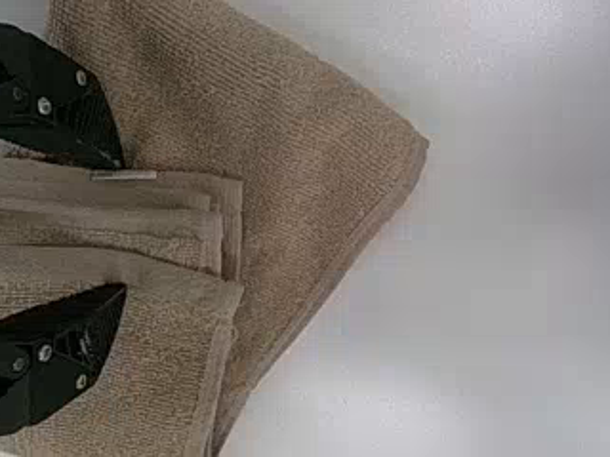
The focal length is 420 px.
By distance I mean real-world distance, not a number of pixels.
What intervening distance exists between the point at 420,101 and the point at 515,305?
13.9 centimetres

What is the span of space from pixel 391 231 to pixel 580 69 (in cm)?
12.4

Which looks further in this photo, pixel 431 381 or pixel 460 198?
pixel 431 381

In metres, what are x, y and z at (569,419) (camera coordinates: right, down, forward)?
(0.179, 0.131, 0.297)

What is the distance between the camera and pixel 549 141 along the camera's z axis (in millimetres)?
230

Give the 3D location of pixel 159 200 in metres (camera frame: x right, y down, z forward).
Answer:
(-0.068, -0.013, 0.188)

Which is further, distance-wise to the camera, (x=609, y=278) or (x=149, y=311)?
(x=609, y=278)

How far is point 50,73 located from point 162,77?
5.1 centimetres

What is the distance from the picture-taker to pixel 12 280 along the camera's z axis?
0.164 m

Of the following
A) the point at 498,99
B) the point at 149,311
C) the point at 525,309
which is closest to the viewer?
the point at 149,311

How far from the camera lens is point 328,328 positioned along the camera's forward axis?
0.802 ft

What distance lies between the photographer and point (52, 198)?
0.175 m

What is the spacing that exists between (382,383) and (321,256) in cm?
10.4

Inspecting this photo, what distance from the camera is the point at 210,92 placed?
183 millimetres

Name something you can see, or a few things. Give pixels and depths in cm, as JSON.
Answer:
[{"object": "towel", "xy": [319, 179], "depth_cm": 20.2}]

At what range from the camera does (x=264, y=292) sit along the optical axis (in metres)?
0.215

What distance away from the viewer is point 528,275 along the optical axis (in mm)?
255

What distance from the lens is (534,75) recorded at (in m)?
0.217
